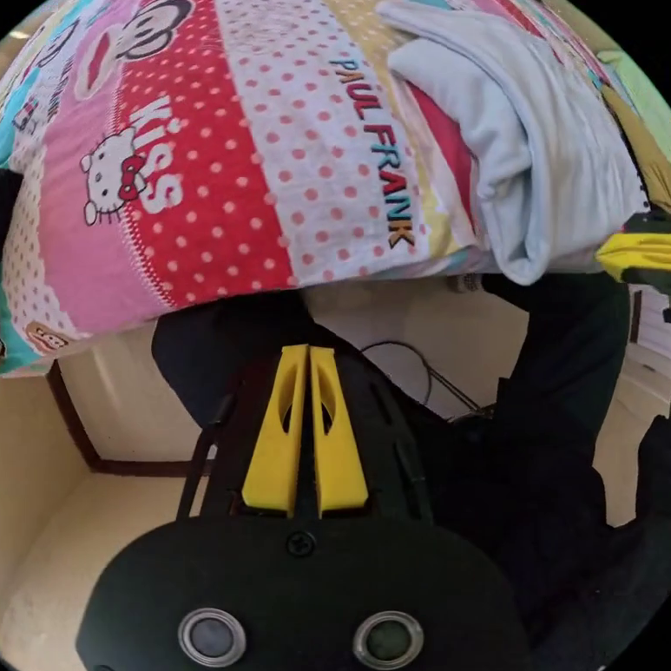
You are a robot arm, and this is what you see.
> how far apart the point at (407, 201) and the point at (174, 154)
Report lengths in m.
Looks like 0.168 meters.
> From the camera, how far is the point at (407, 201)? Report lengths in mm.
The depth is 159 millimeters.
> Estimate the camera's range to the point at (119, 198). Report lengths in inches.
Its depth is about 4.7 inches.
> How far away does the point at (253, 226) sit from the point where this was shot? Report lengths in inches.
Approximately 6.0 inches.
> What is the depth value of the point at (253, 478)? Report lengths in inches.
The point at (253, 478) sits about 2.4 inches away.
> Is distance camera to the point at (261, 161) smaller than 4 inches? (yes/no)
no
